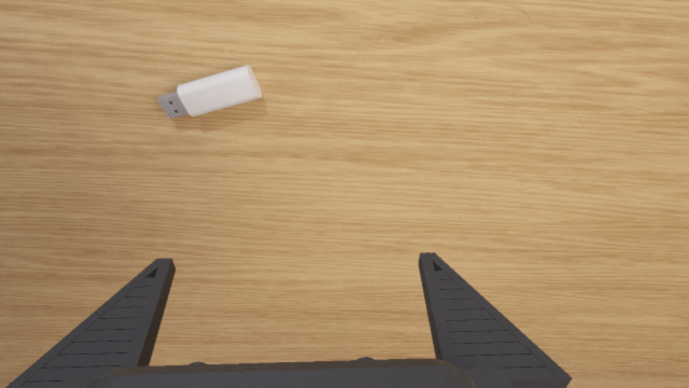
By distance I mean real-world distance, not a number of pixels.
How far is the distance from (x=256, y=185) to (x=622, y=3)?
0.212 meters

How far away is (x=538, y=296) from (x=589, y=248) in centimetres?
6.0

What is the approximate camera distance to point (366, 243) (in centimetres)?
32.4

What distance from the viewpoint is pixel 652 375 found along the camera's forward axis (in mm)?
464

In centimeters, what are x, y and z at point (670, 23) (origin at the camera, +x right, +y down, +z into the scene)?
(15.6, -8.2, 22.7)

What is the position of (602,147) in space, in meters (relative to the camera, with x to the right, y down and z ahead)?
(0.150, -0.027, 0.275)

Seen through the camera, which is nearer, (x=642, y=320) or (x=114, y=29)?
(x=114, y=29)

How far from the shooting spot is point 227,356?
417 millimetres

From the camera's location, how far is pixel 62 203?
0.292 m

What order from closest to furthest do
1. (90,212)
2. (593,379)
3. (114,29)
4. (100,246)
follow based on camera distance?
(114,29)
(90,212)
(100,246)
(593,379)

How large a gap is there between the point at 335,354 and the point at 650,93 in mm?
309

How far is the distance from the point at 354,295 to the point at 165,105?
0.200 m

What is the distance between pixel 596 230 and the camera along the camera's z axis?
0.322 m

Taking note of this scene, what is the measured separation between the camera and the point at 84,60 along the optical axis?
0.757 ft

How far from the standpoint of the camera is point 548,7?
0.721 feet

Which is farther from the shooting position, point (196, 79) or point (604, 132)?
point (604, 132)

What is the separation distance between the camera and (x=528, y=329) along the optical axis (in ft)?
1.319
